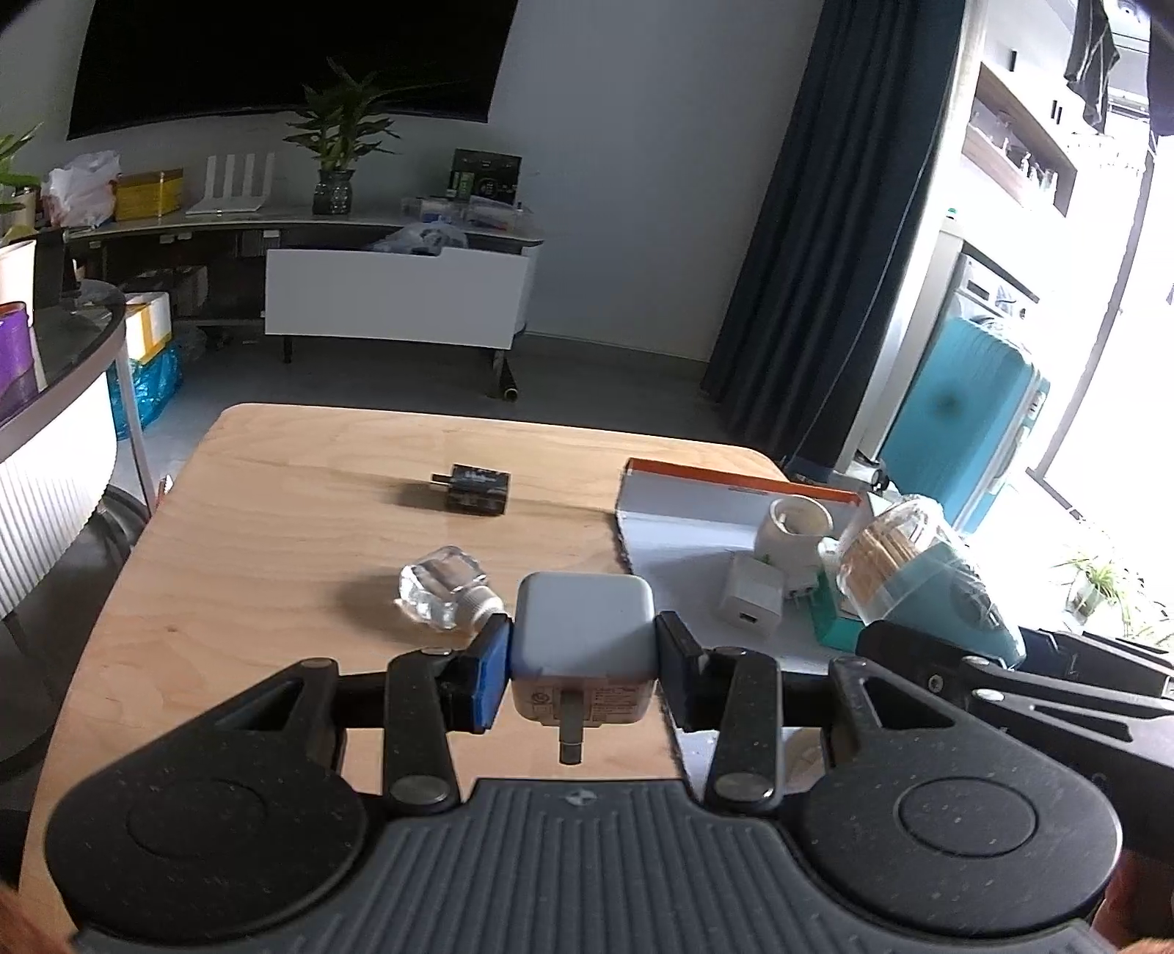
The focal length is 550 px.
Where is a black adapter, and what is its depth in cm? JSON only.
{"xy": [474, 489], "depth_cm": 38.6}
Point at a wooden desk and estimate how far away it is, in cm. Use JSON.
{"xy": [294, 529], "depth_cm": 33.3}
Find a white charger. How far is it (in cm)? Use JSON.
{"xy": [584, 624], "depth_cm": 14.2}
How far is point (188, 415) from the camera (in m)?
1.027
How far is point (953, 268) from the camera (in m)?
1.302
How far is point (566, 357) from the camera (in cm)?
171.5
